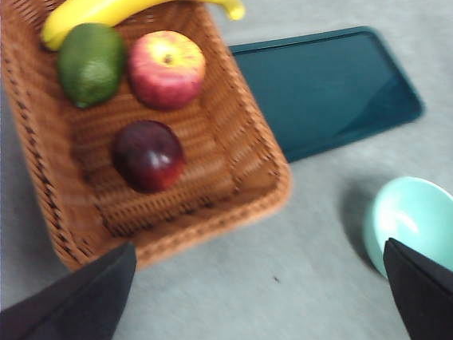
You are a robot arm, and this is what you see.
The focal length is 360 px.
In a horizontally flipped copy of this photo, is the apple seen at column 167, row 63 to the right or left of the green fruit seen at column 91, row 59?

left

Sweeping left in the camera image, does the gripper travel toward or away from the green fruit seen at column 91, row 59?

toward

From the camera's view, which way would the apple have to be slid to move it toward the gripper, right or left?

right

